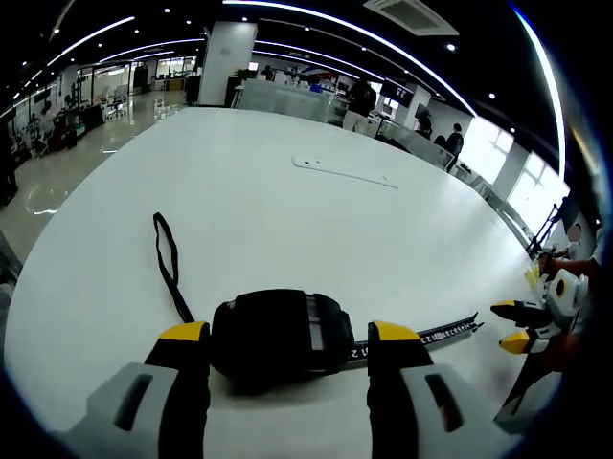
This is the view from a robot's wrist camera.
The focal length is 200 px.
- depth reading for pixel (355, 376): 0.14 m.
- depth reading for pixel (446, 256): 0.31 m.
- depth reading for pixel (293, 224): 0.26 m.
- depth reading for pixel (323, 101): 0.87 m.
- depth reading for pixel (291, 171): 0.38 m.
